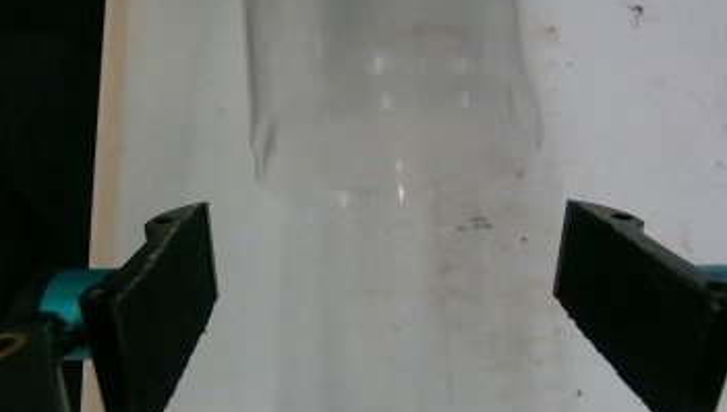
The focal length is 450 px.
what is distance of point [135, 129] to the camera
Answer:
20.3 cm
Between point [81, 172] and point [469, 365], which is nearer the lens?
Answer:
point [469, 365]
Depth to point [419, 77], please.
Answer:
22.1 cm
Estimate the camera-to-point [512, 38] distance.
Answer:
23.1 cm
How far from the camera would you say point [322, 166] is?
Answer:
20.7 cm
